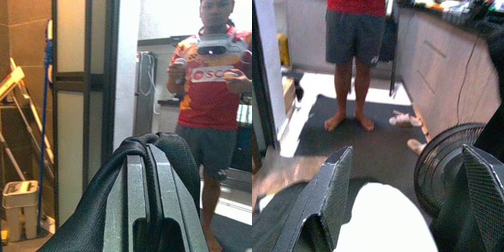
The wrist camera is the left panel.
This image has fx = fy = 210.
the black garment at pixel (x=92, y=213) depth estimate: 7.5 cm
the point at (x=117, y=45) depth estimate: 102.4 cm
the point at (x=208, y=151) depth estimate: 112.0 cm
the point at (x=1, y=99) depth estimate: 126.8 cm
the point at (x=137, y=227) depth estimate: 6.7 cm
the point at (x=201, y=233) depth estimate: 6.6 cm
